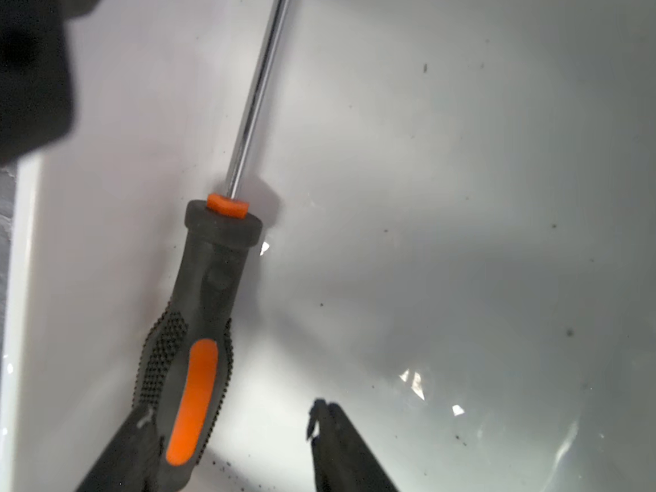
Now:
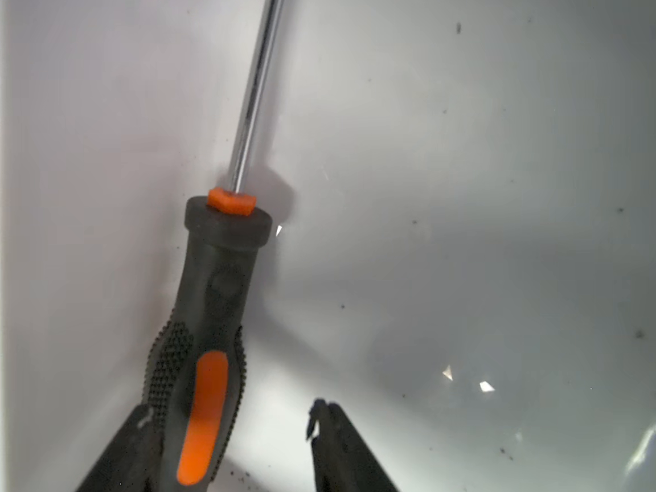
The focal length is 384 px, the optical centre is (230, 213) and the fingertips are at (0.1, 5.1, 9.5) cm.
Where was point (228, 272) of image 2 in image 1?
[222, 268]
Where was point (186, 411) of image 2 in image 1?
[178, 397]
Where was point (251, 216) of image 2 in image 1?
[245, 218]
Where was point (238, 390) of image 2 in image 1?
[225, 379]
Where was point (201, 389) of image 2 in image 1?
[192, 376]
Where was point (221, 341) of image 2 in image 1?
[213, 331]
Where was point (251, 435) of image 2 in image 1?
[233, 425]
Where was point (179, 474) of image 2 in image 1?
[167, 456]
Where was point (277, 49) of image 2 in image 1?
[273, 76]
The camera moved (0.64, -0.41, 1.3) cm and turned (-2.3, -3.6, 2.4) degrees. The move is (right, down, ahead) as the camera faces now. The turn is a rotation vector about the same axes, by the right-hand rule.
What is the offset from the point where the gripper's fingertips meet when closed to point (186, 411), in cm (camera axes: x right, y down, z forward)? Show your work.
Match in image 1: (178, 397)
Lens distortion: small
Without the rotation = (178, 397) rotated by (2.3, 3.6, -2.4) degrees = (210, 379)
Parallax in y = 379 - 411 = -32 px
Pixels from centre = 379 - 213 = 166 px
Depth = (focal length · move down - pixels from centre · move ahead) / parallax = (384 · (-0.41) - 166 · 1.3) / (-32) = (-157.44 - 215.8) / (-32) = -373.24 / (-32) = 11.7 cm
Right of the camera ≈ -1.3 cm
Down from the camera ≈ 5.6 cm
From the fingertips = (right, down, depth) - fingertips = (-1.3, 5.6, 11.7) - (0.1, 5.1, 9.5) = (-1.4, 0.5, 2.2) cm
Between the fingers? no
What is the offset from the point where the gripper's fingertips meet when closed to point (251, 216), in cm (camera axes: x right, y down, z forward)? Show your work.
Match in image 1: (245, 218)
Lens distortion: small
Without the rotation = (245, 218) rotated by (2.3, 3.6, -2.4) degrees = (269, 201)
Parallax in x = 269 - 251 = 18 px
Pixels from centre = 269 - 230 = 39 px
Depth = (focal length · move right - pixels from centre · move ahead) / parallax = (384 · 0.64 - 39 · 1.3) / 18 = (245.76 - 50.7) / 18 = 195.06 / 18 = 10.8 cm
Right of the camera = (x - centre x) · depth / focal length = (251 - 230) · 10.8 / 384 = 0.6 cm
Down from the camera = (y - centre y) · depth / focal length = (216 - 213) · 10.8 / 384 = 0.1 cm
From the fingertips = (right, down, depth) - fingertips = (0.6, 0.1, 10.8) - (0.1, 5.1, 9.5) = (0.5, -5.0, 1.3) cm
Between the fingers? no
